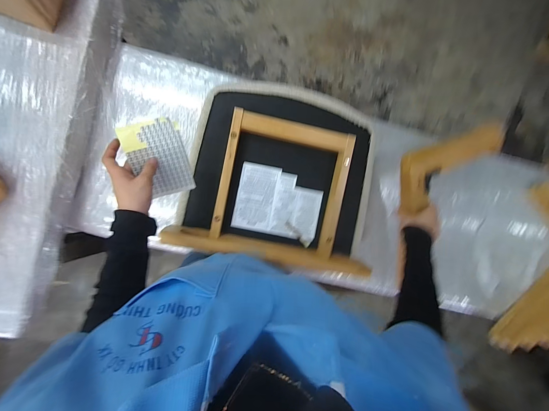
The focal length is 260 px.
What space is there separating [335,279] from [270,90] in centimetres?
58.3

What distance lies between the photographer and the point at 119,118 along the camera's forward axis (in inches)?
27.47

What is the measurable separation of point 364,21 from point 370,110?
0.506 meters

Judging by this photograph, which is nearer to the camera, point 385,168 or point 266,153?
point 266,153

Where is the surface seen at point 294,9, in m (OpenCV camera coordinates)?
(0.116, -1.130, 1.505)

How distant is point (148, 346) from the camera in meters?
0.204

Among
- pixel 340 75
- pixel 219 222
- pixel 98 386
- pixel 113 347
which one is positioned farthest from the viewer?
pixel 340 75

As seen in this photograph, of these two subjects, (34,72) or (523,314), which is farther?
(523,314)

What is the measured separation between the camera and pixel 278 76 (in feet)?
4.846

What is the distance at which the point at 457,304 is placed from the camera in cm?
89.5

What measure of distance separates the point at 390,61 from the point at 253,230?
4.910 ft

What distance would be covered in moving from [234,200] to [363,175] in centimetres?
34.3

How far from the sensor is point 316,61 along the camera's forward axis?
151.8 cm

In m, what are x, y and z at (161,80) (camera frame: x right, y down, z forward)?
(-0.308, -0.341, 0.709)

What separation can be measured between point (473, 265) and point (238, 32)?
1.549 metres

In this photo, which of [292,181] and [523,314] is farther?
[523,314]

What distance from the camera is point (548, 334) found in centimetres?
88.1

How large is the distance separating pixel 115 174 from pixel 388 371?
442 mm

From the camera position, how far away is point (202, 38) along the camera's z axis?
4.676 feet

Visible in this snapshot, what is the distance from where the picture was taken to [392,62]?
5.109ft

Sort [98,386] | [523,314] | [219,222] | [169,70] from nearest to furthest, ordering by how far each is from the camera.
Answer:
[98,386] → [219,222] → [169,70] → [523,314]

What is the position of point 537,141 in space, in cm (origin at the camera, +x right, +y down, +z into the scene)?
(173.7, -42.1, 172.4)

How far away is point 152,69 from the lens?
0.711 meters
